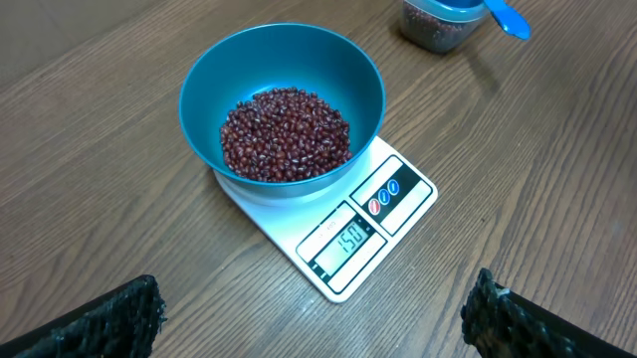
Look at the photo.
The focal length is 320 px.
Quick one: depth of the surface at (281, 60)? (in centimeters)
32.4 cm
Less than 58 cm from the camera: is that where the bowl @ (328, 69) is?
yes
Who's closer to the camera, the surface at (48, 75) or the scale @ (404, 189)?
the scale @ (404, 189)
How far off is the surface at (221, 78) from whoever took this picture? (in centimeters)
30.3 cm
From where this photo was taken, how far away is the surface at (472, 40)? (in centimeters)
44.4 cm
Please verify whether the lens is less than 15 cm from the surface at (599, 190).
no
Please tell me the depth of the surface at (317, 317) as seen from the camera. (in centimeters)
28.1 cm
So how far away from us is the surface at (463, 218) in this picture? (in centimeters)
32.4 cm
